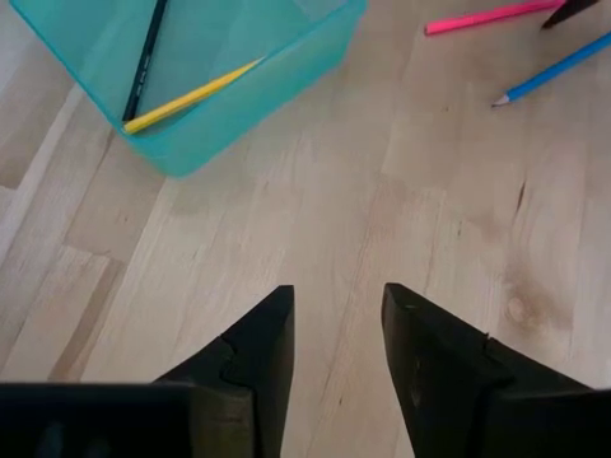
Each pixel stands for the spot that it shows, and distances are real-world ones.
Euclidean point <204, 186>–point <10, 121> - 152mm
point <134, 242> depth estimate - 269mm
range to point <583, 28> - 343mm
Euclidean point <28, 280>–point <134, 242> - 70mm
